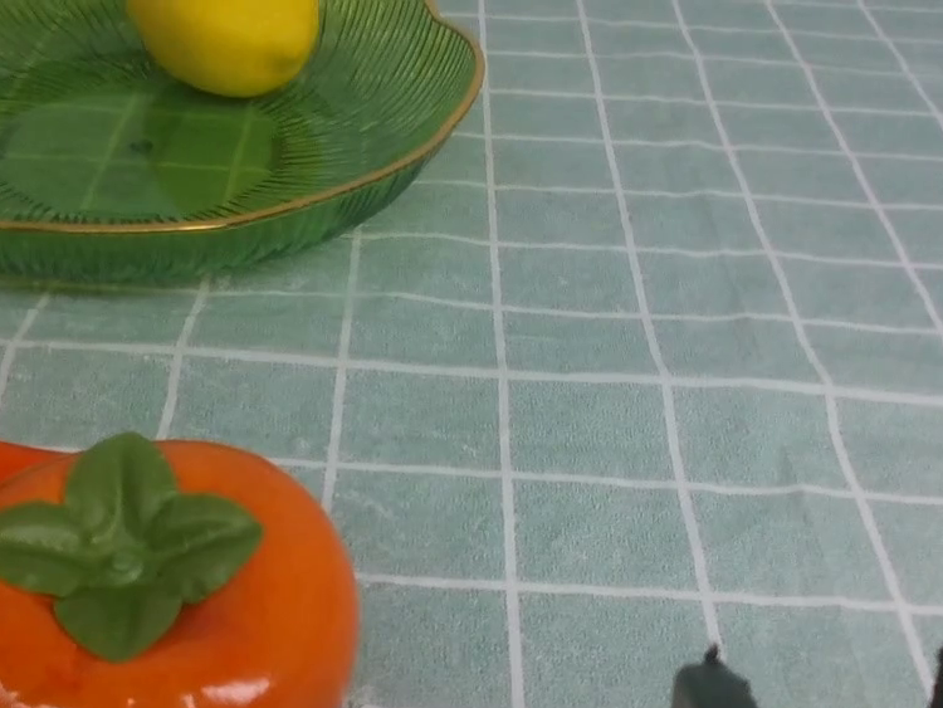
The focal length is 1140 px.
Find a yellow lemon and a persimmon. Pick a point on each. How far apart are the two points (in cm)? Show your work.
Yellow lemon: at (233, 45), depth ≈ 43.6 cm
Persimmon: at (121, 643), depth ≈ 19.4 cm
Gap in the image plane ≈ 19.3 cm
Depth gap = 43.6 - 19.4 = 24.2 cm
Straight-line distance = sqrt(gap in the image plane^2 + depth gap^2) = sqrt(19.3^2 + 24.2^2) = 31.0 cm
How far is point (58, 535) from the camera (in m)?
0.207
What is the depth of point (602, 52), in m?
0.515
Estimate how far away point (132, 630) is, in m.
0.195
